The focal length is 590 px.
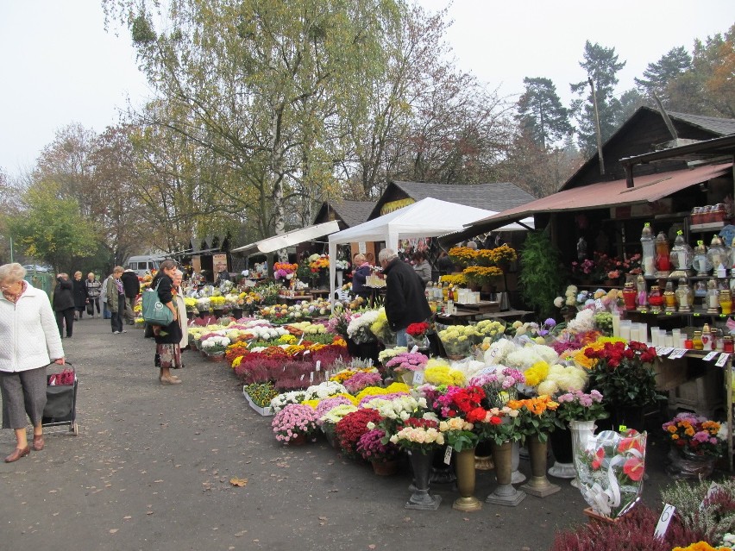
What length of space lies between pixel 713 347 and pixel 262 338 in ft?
30.1

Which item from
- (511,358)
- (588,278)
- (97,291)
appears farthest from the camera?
(97,291)

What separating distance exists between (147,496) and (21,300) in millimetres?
2587

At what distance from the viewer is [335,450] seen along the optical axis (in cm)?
609

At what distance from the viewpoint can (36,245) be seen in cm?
3641

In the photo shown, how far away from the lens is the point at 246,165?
23219 millimetres

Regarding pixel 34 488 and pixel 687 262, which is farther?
pixel 687 262

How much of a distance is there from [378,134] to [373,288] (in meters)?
19.9

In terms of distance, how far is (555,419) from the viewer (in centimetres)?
460

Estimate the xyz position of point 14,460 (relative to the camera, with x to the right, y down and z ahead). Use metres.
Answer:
(-3.61, 1.90, 6.06)

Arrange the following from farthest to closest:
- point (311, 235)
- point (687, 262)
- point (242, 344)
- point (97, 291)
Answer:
point (97, 291) → point (311, 235) → point (242, 344) → point (687, 262)

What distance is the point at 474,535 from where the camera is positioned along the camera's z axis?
3.99 metres

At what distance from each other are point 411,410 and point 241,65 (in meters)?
19.5

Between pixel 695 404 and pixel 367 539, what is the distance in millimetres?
3681

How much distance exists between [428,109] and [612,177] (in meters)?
23.4

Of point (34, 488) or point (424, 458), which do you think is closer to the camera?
point (424, 458)

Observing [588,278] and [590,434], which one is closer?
[590,434]

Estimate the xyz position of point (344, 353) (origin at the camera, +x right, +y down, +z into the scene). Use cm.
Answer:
(-38, 130, 979)

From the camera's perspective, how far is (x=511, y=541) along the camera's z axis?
3883mm

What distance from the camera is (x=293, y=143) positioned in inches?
899

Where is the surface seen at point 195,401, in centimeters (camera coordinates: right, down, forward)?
(-249, 182, 857)

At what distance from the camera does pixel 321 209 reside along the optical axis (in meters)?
28.3

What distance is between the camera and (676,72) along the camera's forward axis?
5256 centimetres
